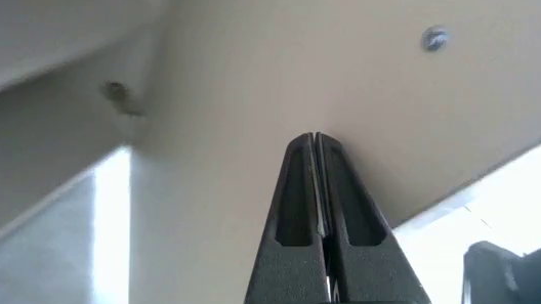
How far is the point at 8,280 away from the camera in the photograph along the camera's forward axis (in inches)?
21.15

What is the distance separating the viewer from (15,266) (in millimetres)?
554

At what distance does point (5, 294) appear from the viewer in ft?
1.726

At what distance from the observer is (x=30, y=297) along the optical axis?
53.7cm
